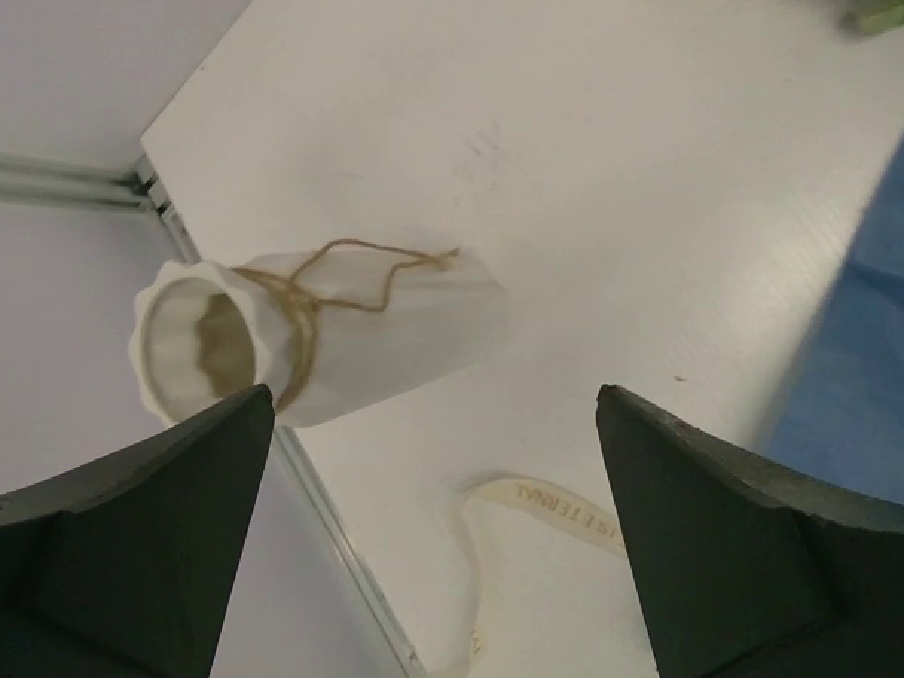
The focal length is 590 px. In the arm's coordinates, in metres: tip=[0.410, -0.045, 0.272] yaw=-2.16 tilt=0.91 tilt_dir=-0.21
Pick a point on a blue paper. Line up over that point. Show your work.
Blue paper: at (843, 431)
Spot straight below the gripper: (608, 334)
Gap right in the picture: about 0.130 m
Gap up in the picture: about -0.050 m
Picture right, in the arm's axes = (cos(yaw), sin(yaw)) = (cos(-2.16), sin(-2.16)) = (-0.556, -0.831)
Picture up, in the arm's axes = (-sin(yaw), cos(yaw)) = (0.831, -0.556)
Move = gap right * picture right + gap up * picture up = 0.130 * (-0.556, -0.831) + (-0.050) * (0.831, -0.556) = (-0.114, -0.080) m
New position = tip + move = (0.410, -0.045) + (-0.114, -0.080) = (0.296, -0.125) m
Length of the move = sqrt((-0.114)^2 + (-0.080)^2) = 0.139 m
Lined up already (within 0.02 m)? 0.139 >= 0.02, so no
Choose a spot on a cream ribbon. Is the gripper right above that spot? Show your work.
Cream ribbon: at (549, 503)
Spot straight below the gripper: (608, 334)
Gap right in the picture: about -0.039 m
Gap up in the picture: about -0.118 m
Picture right, in the arm's axes = (cos(yaw), sin(yaw)) = (cos(-2.16), sin(-2.16)) = (-0.556, -0.831)
Picture up, in the arm's axes = (-sin(yaw), cos(yaw)) = (0.831, -0.556)
Move = gap right * picture right + gap up * picture up = -0.039 * (-0.556, -0.831) + (-0.118) * (0.831, -0.556) = (-0.076, 0.098) m
New position = tip + move = (0.410, -0.045) + (-0.076, 0.098) = (0.334, 0.053) m
Length of the move = sqrt((-0.076)^2 + 0.098^2) = 0.124 m
Lined up (within 0.02 m)? 0.124 >= 0.02, so no
